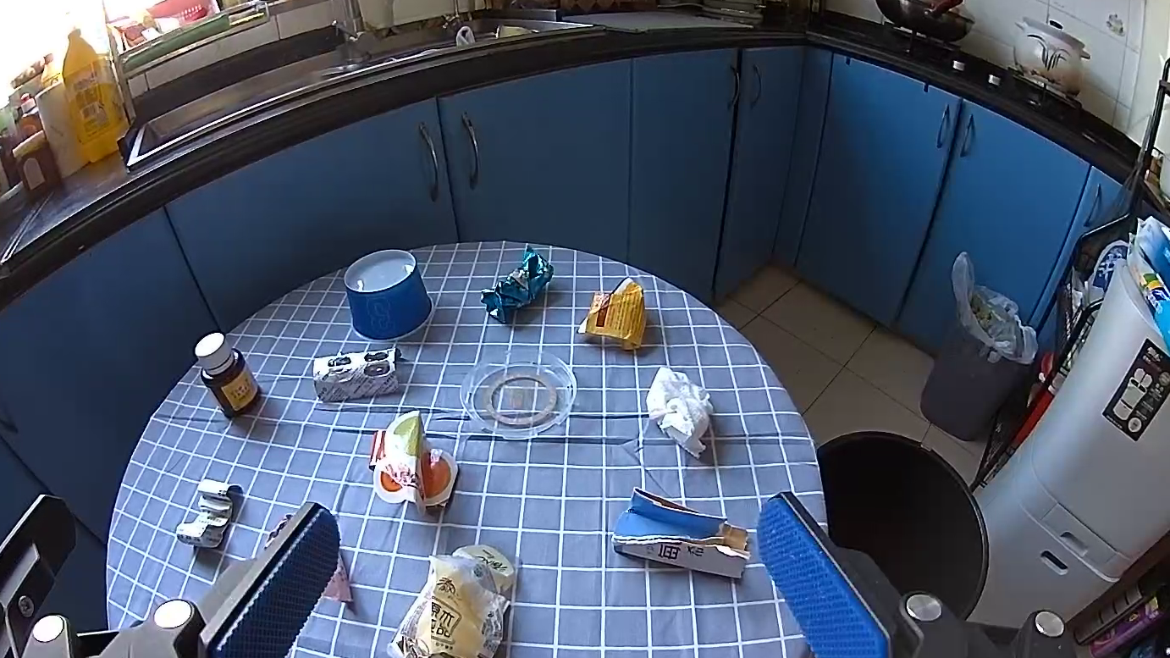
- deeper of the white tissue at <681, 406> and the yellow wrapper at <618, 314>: The yellow wrapper.
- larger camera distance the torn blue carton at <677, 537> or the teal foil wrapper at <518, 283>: The teal foil wrapper.
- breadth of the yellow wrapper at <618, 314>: 5 centimetres.
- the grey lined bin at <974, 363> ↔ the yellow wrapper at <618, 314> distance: 105 centimetres.
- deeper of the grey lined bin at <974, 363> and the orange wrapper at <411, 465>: The grey lined bin.
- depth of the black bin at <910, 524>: 45 centimetres.
